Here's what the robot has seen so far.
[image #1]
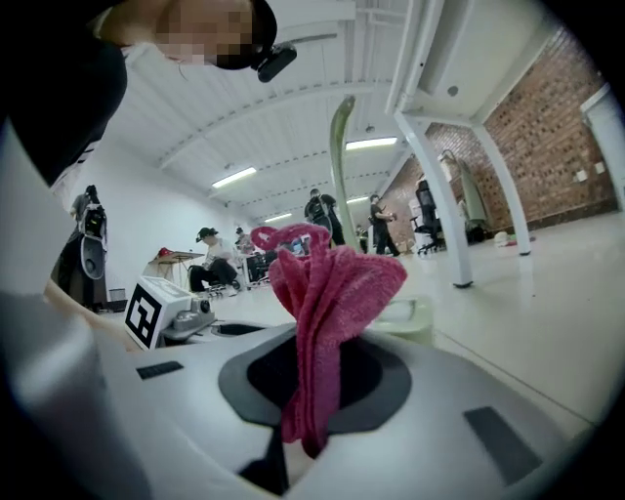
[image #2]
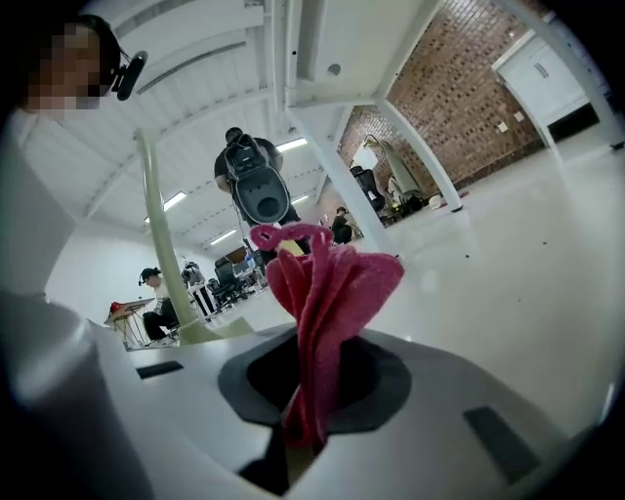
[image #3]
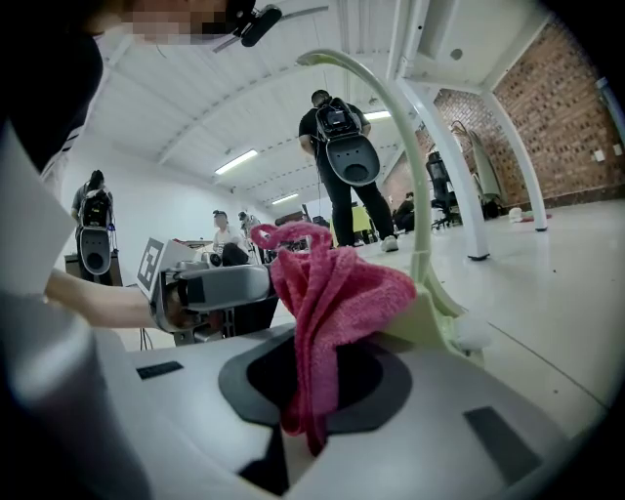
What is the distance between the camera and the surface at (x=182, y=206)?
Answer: 2.73 metres
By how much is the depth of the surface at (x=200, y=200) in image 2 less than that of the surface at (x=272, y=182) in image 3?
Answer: 1.68 metres
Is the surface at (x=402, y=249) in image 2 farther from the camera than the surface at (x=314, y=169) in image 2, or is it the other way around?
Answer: The surface at (x=314, y=169) in image 2
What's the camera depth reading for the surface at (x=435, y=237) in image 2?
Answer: 0.40 metres
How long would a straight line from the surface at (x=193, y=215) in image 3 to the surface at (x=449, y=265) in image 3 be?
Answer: 4.47 metres
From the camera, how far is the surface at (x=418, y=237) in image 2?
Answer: 0.51 metres
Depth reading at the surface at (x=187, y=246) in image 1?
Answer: 2.93 metres
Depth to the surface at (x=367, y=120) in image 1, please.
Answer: 2.45 metres
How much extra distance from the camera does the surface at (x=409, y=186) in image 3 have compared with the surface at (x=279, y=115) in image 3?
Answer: 1.63 metres
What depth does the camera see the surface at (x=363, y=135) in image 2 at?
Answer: 2.55 metres
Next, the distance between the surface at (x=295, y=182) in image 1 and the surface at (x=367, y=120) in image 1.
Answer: 2.79 metres
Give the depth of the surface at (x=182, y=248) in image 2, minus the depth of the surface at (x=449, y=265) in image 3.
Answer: 3.70 metres
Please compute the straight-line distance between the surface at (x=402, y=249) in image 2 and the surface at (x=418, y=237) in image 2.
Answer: 0.10 metres
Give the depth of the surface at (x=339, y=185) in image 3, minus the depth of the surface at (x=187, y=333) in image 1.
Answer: 1.04 metres
